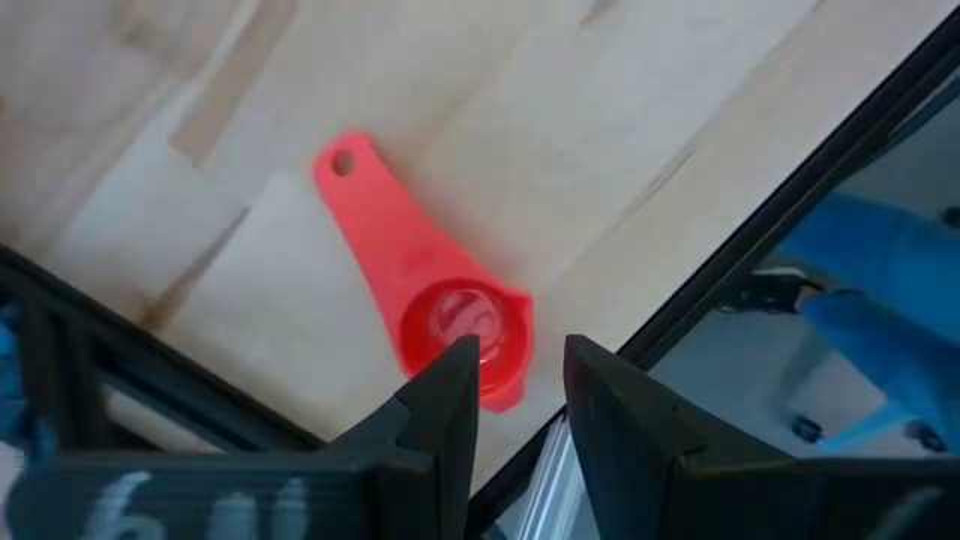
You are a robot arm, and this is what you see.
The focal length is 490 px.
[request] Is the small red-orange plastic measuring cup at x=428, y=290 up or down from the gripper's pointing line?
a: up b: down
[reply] b
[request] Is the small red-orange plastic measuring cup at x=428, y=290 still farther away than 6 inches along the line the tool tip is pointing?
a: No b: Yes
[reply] a
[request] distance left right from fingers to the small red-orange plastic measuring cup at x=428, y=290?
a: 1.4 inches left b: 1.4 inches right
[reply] a
